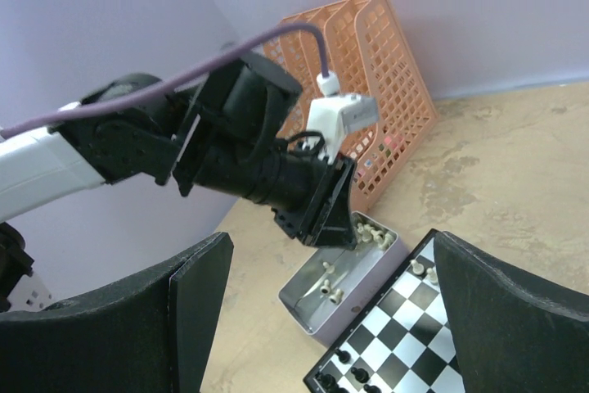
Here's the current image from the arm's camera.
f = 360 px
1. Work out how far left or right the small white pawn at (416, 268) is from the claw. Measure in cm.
The sideways correction needed to align the end effector with the small white pawn at (416, 268) is 11.5 centimetres right.
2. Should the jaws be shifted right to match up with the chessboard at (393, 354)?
Yep.
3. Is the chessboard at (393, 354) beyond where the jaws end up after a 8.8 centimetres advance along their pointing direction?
Nope.
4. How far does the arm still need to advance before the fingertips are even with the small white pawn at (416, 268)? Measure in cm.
Moving straight along its axis, the tool tip reaches the level of the small white pawn at (416, 268) after 15.7 centimetres.
